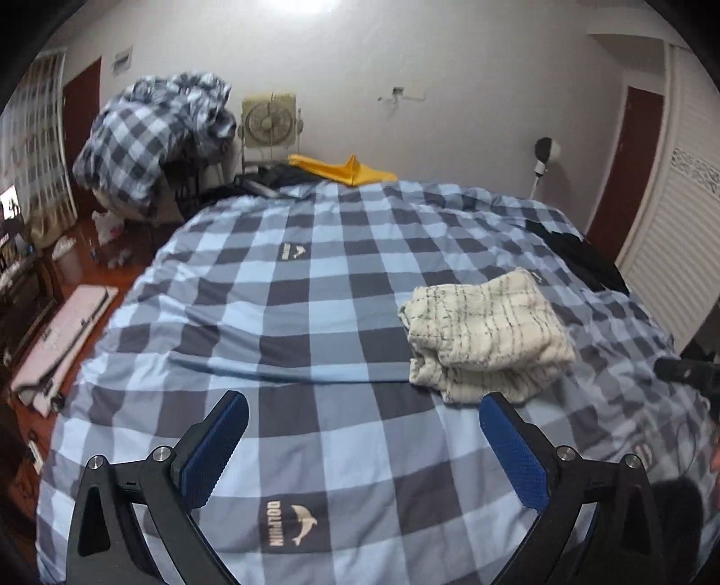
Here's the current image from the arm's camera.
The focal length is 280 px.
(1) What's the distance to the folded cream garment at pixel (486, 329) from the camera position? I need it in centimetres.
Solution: 34.8
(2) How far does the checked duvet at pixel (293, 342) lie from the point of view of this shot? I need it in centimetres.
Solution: 42.1
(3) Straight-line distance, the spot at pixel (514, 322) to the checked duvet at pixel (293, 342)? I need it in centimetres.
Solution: 32.8
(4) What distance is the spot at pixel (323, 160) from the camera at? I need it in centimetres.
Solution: 191.1
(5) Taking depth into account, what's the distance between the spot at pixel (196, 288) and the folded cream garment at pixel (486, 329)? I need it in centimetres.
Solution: 53.4
